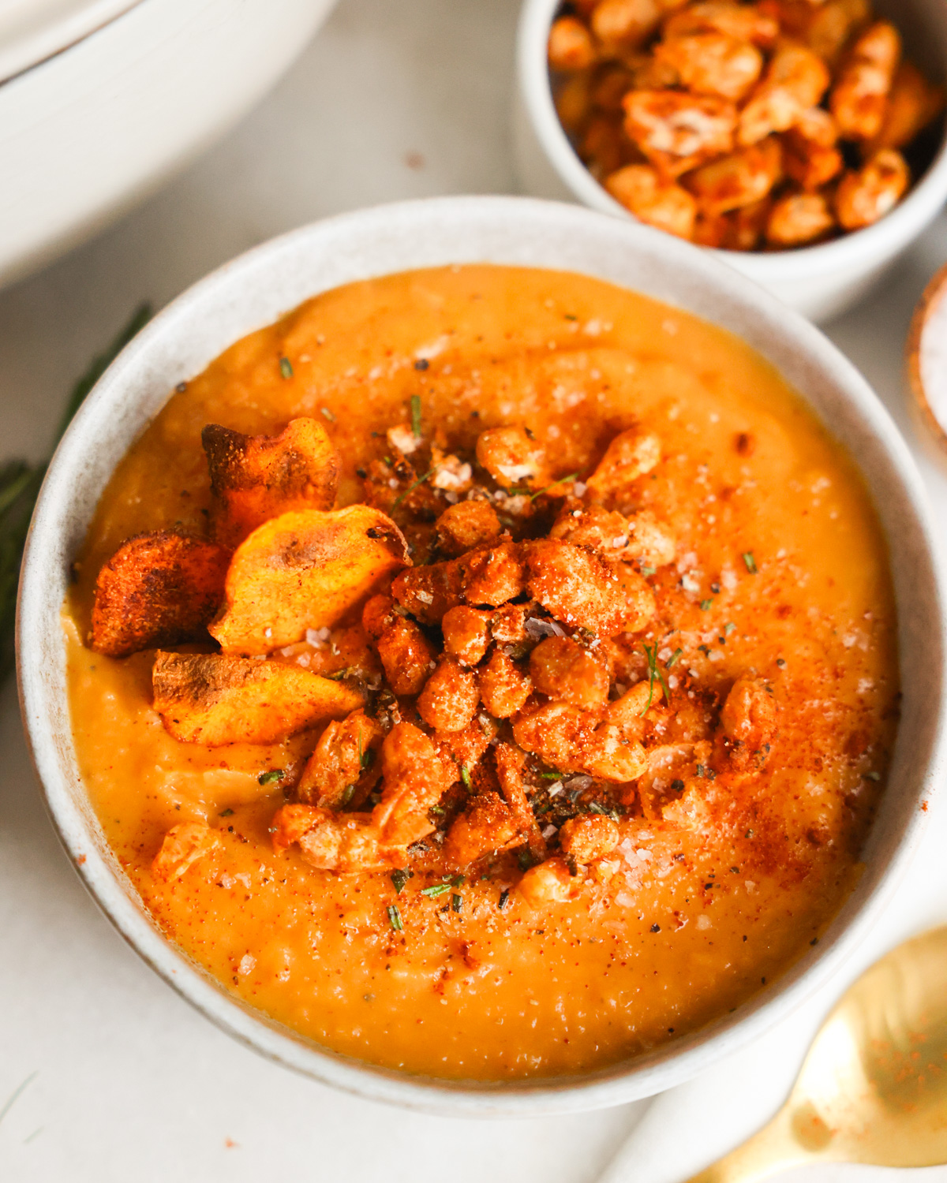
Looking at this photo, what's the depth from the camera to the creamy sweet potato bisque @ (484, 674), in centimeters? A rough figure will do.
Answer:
About 27 cm.
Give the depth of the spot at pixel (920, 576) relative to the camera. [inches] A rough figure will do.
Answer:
About 11 in.
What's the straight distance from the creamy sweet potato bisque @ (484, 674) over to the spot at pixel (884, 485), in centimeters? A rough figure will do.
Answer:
About 8 cm.
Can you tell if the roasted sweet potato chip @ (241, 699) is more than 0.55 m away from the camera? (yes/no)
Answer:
No.
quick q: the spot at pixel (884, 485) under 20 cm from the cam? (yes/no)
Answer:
No.
